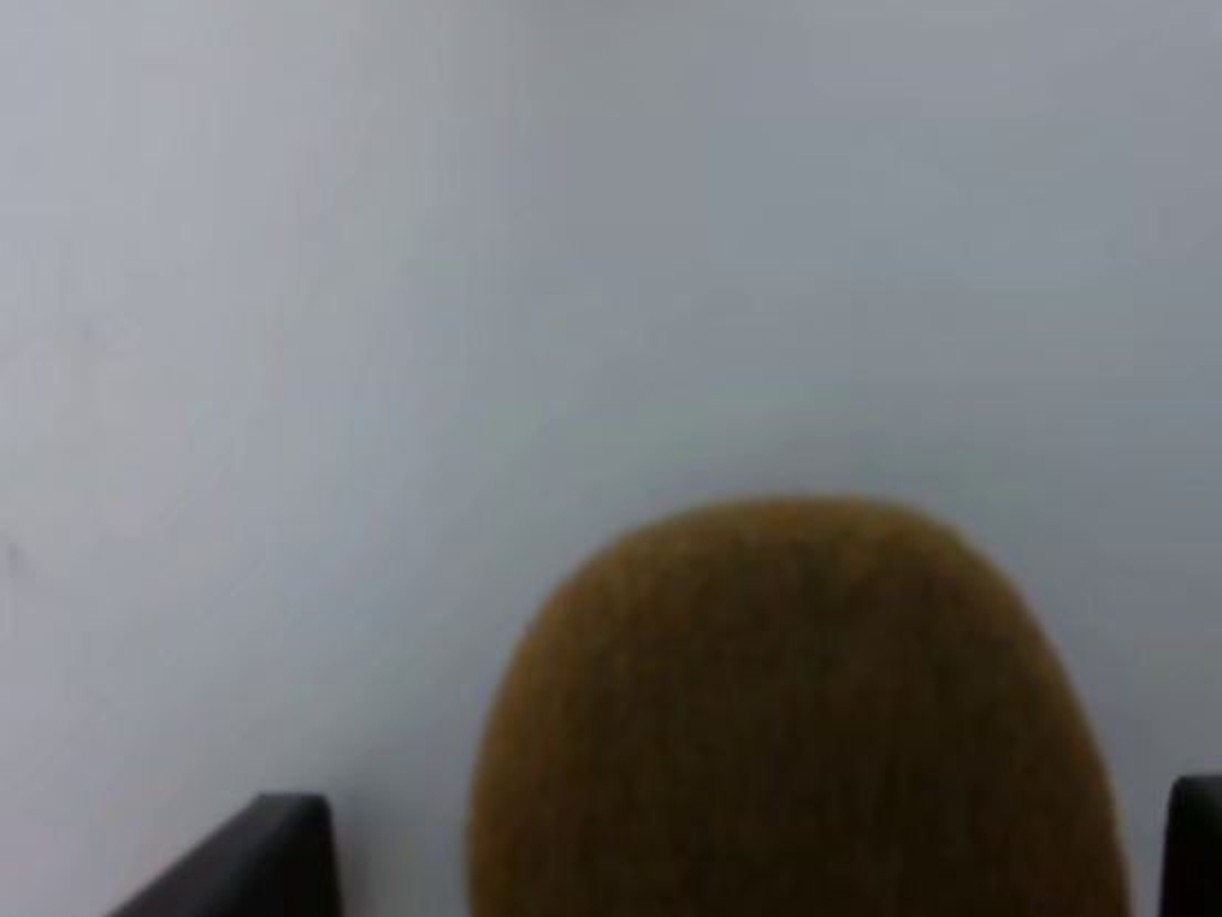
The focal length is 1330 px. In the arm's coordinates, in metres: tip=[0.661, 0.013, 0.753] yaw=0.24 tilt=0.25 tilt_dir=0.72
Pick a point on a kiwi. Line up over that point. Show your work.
Kiwi: pixel (775, 732)
Where the gripper would land: (759, 858)
Error right in the picture ≈ -0.003 m
Error up in the picture ≈ 0.018 m
Picture right, in the arm's axes = (cos(yaw), sin(yaw)) = (cos(0.24), sin(0.24)) = (0.971, 0.238)
Picture up, in the arm's axes = (-sin(yaw), cos(yaw)) = (-0.238, 0.971)
Move = error right × picture right + error up × picture up = -0.003 × (0.971, 0.238) + 0.018 × (-0.238, 0.971) = (-0.007, 0.017) m
Goal = tip + move = (0.661, 0.013) + (-0.007, 0.017) = (0.654, 0.030) m
Length of the move = √((-0.007)² + 0.017²) = 0.018 m
Lined up before the move (within 0.02 m)? 0.018 < 0.02, so yes
